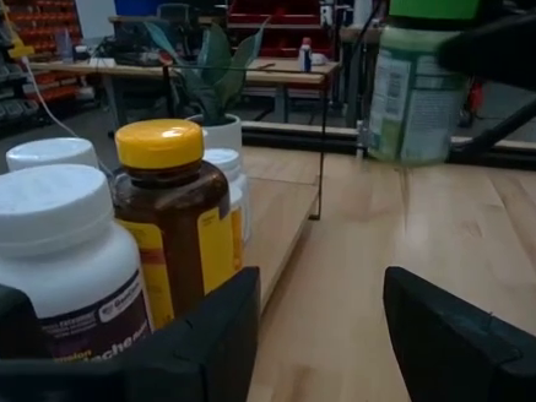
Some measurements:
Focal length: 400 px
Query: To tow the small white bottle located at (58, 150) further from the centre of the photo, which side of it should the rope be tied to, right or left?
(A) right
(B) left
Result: (B)
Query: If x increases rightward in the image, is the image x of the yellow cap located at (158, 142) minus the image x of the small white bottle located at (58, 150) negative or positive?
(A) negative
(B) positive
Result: (B)
